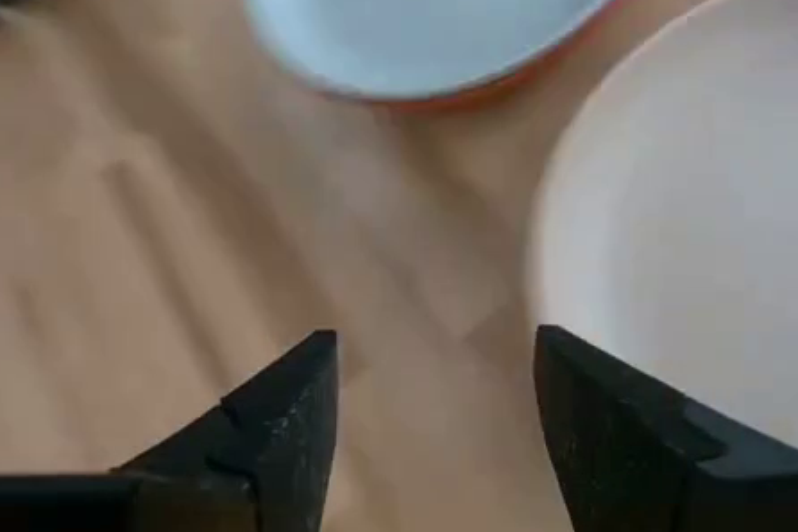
Seen from the wrist camera, the cream plate seen at column 766, row 217 is offset from the fingertips by 11.9 cm to the right.
Relative to the camera, the cream plate seen at column 766, row 217 sits at a depth of 19.7 cm.
